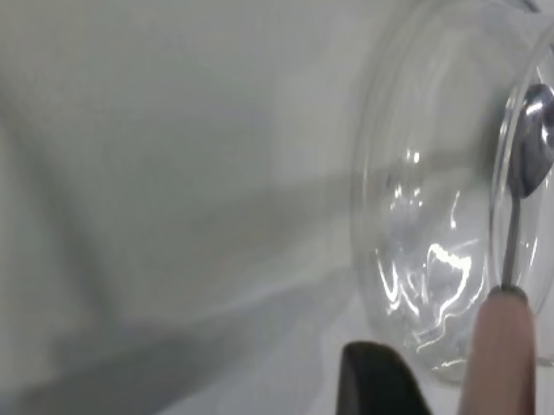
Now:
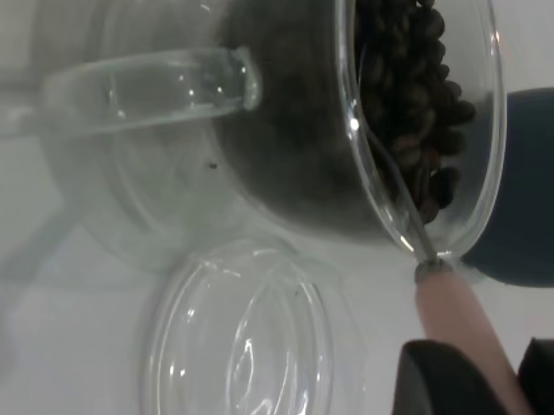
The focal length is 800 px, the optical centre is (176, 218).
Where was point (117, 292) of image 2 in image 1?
out of view
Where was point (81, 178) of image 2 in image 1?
out of view
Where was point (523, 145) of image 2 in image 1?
out of view
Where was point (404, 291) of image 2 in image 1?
out of view
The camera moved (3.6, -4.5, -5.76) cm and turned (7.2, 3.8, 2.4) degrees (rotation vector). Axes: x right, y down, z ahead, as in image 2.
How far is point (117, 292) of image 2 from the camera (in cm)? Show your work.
Same point in image 1: out of view, so can't triangulate
Estimated depth ~ 21.9 cm
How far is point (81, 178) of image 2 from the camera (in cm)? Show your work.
Same point in image 1: out of view, so can't triangulate
Estimated depth ~ 21.0 cm
